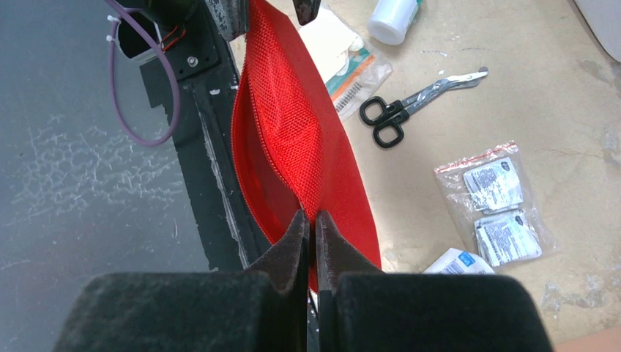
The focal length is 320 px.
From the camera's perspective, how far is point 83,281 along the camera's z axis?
0.442 meters

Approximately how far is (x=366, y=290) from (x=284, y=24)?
0.137 meters

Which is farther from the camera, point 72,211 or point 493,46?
point 72,211

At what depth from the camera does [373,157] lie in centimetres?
37.6

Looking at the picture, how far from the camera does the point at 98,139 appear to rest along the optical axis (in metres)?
0.452

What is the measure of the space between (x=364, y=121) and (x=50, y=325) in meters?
0.521

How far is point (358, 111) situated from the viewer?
0.382 metres

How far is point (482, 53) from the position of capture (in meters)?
0.357

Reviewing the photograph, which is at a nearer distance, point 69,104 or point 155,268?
point 155,268

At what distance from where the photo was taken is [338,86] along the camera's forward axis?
38.7 centimetres

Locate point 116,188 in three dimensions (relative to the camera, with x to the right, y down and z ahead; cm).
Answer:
(-27.9, 0.9, 44.0)

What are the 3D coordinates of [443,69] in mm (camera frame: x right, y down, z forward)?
(146, -129, 365)

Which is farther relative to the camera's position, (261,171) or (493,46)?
(493,46)

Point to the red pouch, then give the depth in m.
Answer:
[293,124], 0.133 m

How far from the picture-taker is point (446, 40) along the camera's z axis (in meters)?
0.366

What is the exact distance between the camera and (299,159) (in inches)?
5.17

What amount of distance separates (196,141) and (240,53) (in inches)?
5.10

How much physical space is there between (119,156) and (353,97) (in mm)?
334
